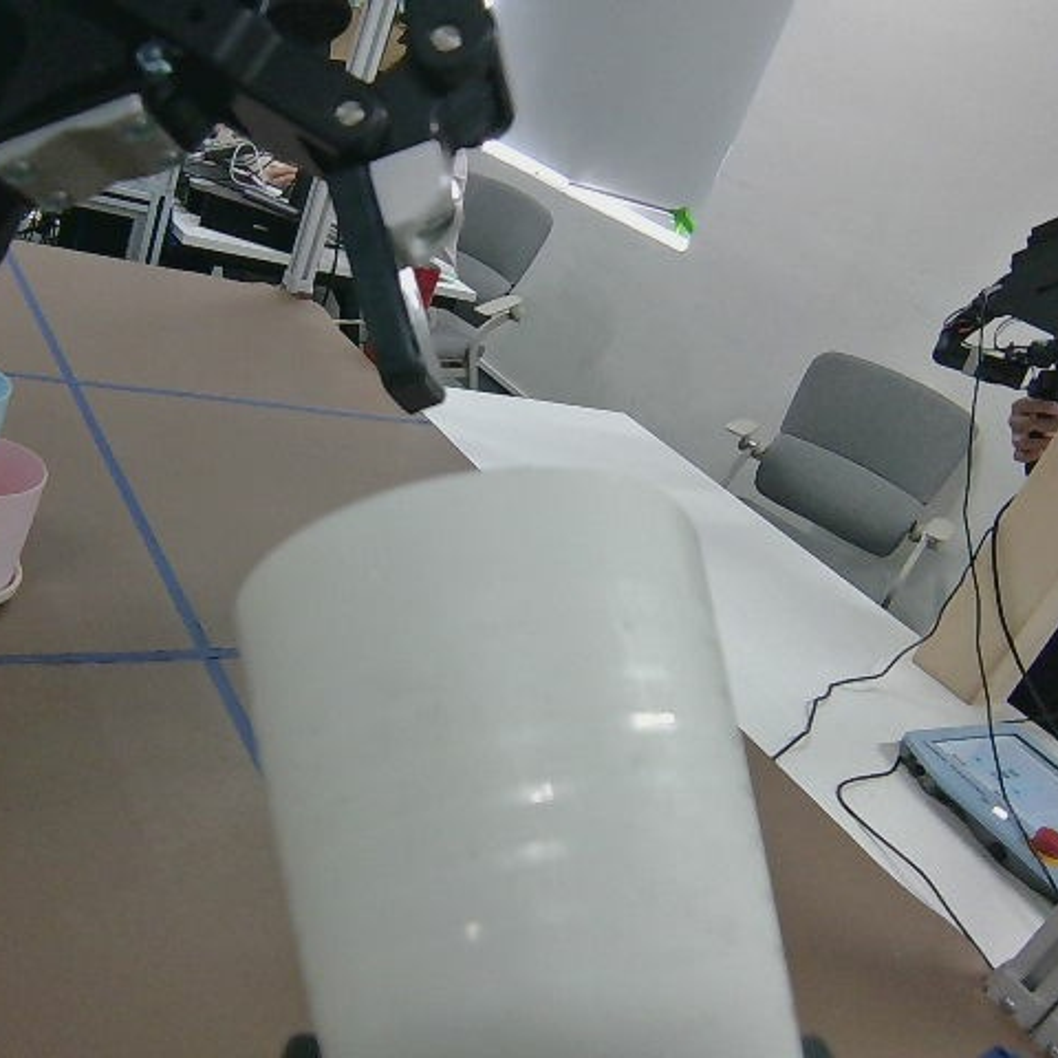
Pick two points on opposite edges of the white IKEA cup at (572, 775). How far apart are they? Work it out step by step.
Actual size: about 6.4 cm
Opposite edges: (277, 833), (742, 743)
Apparent size = sqrt((742 - 277)^2 + (833 - 743)^2) = 474 px
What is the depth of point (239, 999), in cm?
44.5
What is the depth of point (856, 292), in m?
2.863
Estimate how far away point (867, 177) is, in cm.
284.8
